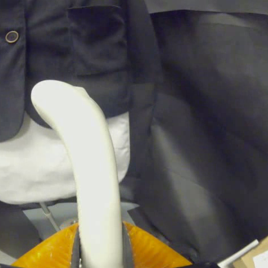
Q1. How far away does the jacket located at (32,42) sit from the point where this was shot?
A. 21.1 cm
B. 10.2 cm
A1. A.

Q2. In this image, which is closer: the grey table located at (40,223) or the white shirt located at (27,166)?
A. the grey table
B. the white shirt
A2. B.

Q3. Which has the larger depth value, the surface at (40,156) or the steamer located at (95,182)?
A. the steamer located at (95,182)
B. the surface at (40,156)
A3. B.

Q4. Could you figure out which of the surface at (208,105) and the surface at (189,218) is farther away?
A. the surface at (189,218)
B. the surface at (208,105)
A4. A.

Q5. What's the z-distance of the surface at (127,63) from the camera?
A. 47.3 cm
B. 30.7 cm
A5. B.

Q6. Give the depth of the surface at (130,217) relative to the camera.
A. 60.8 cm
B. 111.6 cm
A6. B.

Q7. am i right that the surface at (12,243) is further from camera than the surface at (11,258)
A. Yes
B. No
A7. A.

